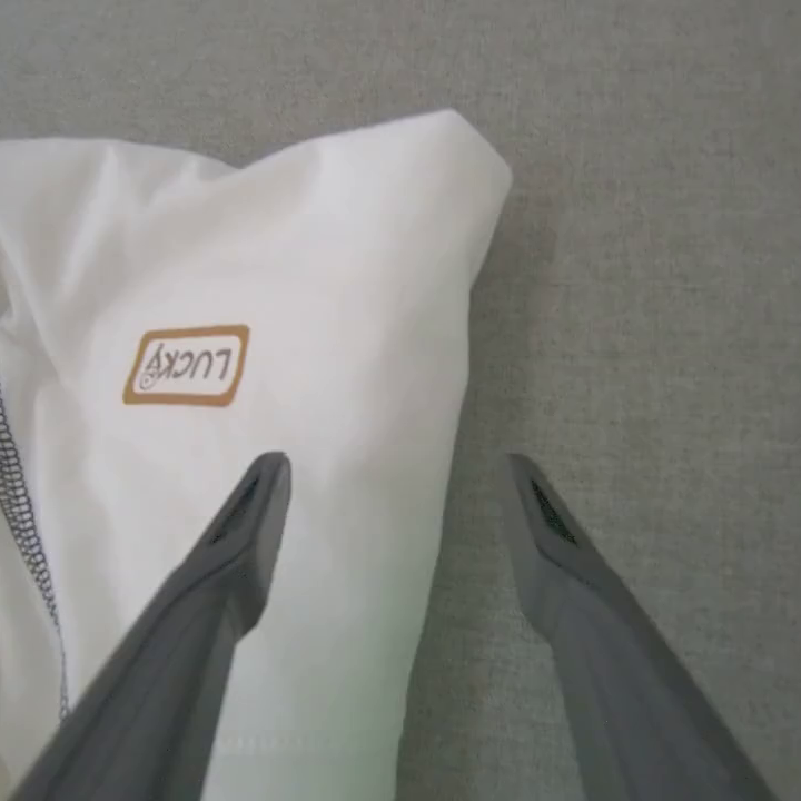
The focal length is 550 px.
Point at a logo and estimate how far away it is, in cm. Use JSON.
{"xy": [186, 365], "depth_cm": 15.0}
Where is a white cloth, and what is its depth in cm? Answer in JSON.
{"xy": [309, 277], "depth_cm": 14.1}
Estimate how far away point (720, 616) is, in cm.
13.7
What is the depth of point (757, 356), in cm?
15.0
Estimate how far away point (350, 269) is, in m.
0.136
